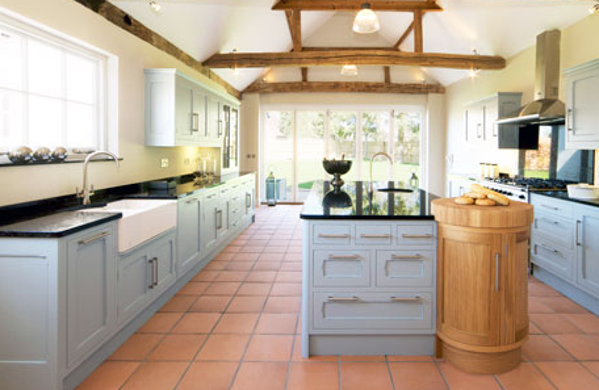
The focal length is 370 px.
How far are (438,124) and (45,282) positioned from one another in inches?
299

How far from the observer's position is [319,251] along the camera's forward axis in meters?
2.25

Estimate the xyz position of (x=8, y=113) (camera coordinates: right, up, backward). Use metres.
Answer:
(-1.81, 0.53, -2.56)

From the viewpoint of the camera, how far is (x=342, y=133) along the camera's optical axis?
8223 mm

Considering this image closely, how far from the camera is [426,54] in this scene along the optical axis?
575cm

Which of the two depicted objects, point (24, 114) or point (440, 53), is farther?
point (440, 53)

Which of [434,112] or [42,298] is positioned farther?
[434,112]

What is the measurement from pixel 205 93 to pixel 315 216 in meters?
3.32

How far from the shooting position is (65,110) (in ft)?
10.1

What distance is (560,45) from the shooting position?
397cm

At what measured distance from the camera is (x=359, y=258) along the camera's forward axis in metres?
2.24

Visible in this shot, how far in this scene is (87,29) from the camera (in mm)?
3057

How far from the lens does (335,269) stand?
7.42 ft

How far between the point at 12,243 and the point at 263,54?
5.05 metres

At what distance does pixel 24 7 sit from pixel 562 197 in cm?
422

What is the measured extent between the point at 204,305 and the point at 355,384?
1.61 meters

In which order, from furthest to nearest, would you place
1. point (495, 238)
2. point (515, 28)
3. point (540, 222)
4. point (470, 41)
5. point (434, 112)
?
point (434, 112)
point (470, 41)
point (515, 28)
point (540, 222)
point (495, 238)

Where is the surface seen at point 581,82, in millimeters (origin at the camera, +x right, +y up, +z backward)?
(2660, 1064, -3131)

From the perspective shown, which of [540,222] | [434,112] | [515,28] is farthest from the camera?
[434,112]

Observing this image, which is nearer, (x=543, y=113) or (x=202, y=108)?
(x=543, y=113)

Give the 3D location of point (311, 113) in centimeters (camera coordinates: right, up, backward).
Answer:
(32, 185, -828)

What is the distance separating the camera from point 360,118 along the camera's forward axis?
814cm

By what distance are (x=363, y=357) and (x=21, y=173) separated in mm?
2408
